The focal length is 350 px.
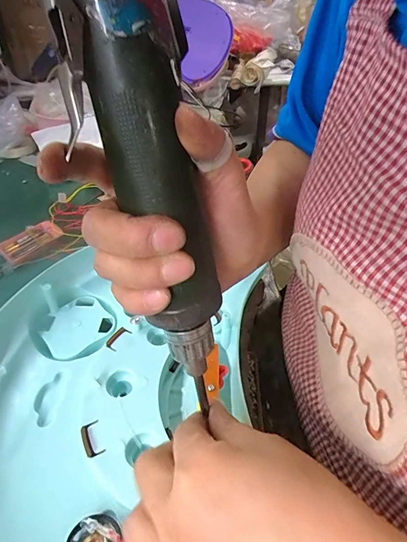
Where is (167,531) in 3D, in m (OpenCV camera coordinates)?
(-0.014, 0.100, 0.152)

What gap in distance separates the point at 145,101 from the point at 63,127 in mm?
595

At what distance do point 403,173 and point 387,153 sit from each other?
1.4 cm

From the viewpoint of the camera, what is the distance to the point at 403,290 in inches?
5.93

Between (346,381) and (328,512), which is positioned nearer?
(328,512)

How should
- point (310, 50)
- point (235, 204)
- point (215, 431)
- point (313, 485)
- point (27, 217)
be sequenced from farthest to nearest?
point (27, 217), point (310, 50), point (215, 431), point (235, 204), point (313, 485)

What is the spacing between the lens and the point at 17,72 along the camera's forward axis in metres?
0.991

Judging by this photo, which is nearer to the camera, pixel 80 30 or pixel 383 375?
pixel 80 30

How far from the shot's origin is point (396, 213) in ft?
0.475

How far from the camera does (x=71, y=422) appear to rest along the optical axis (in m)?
0.256

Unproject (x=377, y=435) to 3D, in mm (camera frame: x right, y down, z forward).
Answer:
(82, 76, 179)

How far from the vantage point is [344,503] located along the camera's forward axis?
0.149 meters

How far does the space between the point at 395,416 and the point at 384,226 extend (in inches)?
3.32

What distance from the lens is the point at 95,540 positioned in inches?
8.14

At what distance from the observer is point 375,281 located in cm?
16.0

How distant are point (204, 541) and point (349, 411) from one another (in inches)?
3.97

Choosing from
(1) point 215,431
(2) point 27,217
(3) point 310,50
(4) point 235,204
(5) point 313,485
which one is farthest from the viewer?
(2) point 27,217

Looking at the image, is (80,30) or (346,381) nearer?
(80,30)

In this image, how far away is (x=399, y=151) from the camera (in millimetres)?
145

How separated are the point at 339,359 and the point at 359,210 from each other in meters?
0.095

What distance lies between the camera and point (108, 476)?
231mm

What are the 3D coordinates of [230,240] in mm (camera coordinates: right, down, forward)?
(14, -18, 188)

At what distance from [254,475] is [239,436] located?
4.0 cm
